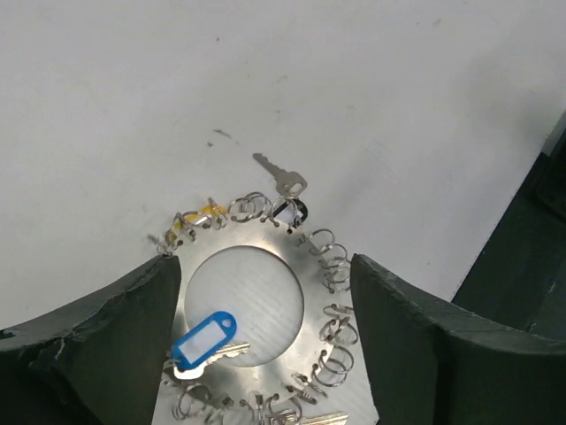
lateral move to align with the bare silver key at 280,174: 1.2 cm right
the blue-tagged key at 202,342 horizontal side vs hand: left
fingertip plane to the bare silver key at 280,174: 15.3 cm
the yellow tag at 202,216 side relative to gripper (left/right): left
